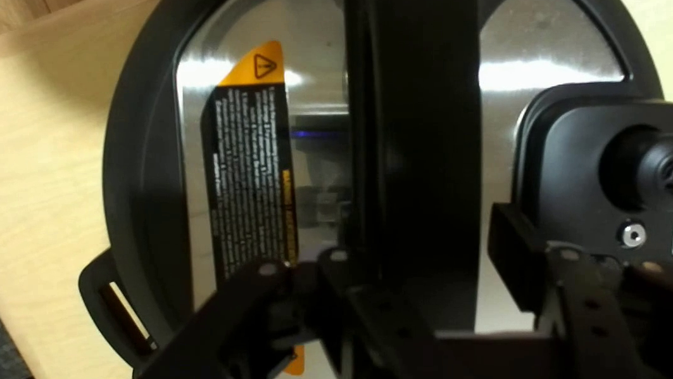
(1) Given the steam valve knob at (672, 172) and pixel (90, 2), return the one closer to the camera.
Solution: The steam valve knob at (672, 172)
(2) Report the point-to-point distance between the steam valve knob at (672, 172) and the black raised handle at (423, 100). Measure in centimeters.
Solution: 9.6 cm
(3) Along the viewing direction, how far away is the black raised handle at (423, 100)? Measure in centimeters.
Solution: 14.0 cm
(4) I'm trying to tell which is farther from the camera, pixel (650, 168) or pixel (38, 3).
Solution: Pixel (38, 3)
(5) Need the closer of pixel (37, 27) and pixel (142, 279) to the camera.
Solution: Pixel (142, 279)
(6) distance from pixel (142, 279) to pixel (38, 3)? Measure in centimeters.
Solution: 123.7 cm
(7) In this picture, how far from the camera is pixel (389, 19)? Measure in centimeters.
Solution: 13.6 cm
